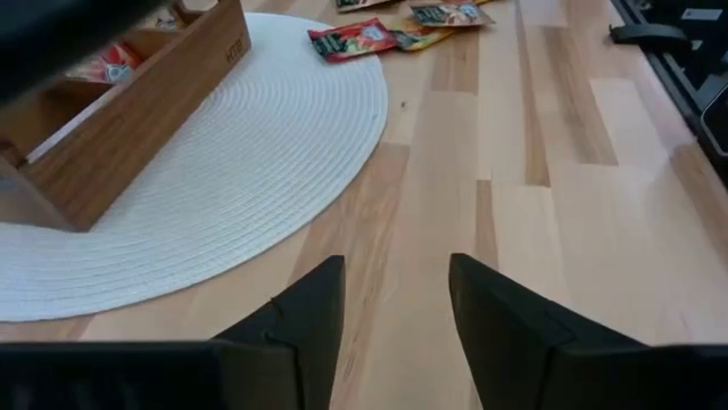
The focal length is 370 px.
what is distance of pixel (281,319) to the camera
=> about 6.7 centimetres
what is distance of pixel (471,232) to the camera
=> about 21.8 centimetres
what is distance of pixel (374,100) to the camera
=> about 29.8 centimetres
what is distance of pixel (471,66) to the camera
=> about 32.8 centimetres
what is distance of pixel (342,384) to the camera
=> about 16.1 centimetres
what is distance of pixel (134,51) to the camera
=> about 28.9 centimetres
